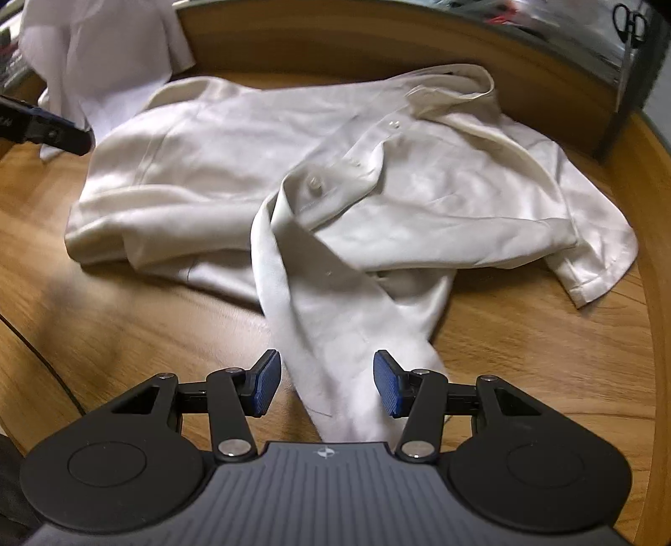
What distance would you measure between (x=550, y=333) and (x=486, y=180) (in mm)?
152

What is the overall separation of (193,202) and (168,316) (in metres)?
0.092

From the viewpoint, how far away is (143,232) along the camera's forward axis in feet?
0.692

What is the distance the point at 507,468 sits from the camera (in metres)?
0.046

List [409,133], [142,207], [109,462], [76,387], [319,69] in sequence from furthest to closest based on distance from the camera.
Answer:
[319,69], [409,133], [142,207], [76,387], [109,462]

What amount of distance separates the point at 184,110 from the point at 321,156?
15.4cm

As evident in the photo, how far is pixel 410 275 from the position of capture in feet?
0.690

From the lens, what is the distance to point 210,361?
0.187m

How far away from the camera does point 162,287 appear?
0.215 m

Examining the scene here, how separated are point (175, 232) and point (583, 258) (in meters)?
0.337

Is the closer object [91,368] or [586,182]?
[91,368]

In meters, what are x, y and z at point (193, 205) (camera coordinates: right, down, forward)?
(-0.102, -0.066, 0.223)

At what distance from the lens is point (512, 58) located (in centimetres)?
27.4

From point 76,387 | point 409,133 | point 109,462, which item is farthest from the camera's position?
point 409,133

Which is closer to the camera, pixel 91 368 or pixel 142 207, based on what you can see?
pixel 91 368

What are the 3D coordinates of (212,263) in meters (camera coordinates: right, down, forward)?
(-0.081, -0.020, 0.216)

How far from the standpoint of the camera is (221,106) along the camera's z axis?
0.895ft

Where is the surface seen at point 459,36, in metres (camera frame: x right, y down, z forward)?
(0.171, -0.327, 0.278)

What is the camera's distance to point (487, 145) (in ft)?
0.916

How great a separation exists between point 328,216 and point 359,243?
3.2cm

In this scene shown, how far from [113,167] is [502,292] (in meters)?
0.369

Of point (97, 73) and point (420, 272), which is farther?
point (97, 73)

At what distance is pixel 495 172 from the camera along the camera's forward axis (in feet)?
0.880
